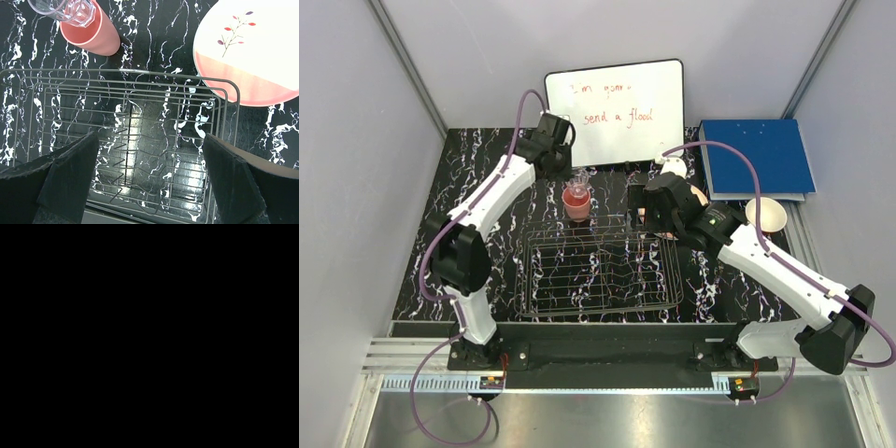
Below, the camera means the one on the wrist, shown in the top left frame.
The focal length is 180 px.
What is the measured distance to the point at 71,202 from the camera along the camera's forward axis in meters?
0.100

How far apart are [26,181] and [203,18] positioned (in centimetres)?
36.0

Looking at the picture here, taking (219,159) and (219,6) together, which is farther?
(219,6)

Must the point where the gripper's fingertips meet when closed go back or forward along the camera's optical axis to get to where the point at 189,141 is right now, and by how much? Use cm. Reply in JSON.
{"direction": "forward", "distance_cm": 20.8}

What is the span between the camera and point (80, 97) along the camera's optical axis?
0.413 meters

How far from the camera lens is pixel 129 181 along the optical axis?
38.7 cm

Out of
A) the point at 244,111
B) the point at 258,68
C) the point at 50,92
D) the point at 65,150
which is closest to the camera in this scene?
the point at 65,150

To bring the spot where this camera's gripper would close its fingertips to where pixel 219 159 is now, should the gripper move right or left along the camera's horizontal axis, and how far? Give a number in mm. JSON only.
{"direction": "right", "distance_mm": 44}

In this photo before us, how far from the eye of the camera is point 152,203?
0.374m

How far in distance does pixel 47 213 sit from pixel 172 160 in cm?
30.4

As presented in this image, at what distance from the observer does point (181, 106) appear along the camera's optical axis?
36.1cm

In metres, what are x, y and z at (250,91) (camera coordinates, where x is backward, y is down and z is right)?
(-0.314, -0.039, 0.171)

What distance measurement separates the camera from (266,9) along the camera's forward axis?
0.308 meters

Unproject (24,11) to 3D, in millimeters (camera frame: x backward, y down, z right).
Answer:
(-449, -254, -314)

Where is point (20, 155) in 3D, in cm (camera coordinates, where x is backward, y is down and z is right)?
(-45.3, 10.5, -32.7)

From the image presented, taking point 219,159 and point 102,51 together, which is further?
point 102,51

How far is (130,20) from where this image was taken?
385mm

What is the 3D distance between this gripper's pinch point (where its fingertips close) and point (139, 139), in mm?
236

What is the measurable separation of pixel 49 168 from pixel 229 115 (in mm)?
324

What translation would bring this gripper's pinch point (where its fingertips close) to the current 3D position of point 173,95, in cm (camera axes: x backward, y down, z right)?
(-21.6, -5.7, 4.6)

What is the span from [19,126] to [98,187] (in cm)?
25.4

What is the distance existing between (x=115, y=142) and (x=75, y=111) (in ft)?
0.393

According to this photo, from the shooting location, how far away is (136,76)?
38.2 centimetres

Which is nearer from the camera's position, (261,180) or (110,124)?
(261,180)

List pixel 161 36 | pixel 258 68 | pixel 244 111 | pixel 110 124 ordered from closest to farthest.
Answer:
1. pixel 258 68
2. pixel 244 111
3. pixel 161 36
4. pixel 110 124

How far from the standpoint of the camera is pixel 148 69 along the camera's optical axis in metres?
0.376

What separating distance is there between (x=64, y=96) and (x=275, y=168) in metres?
0.433
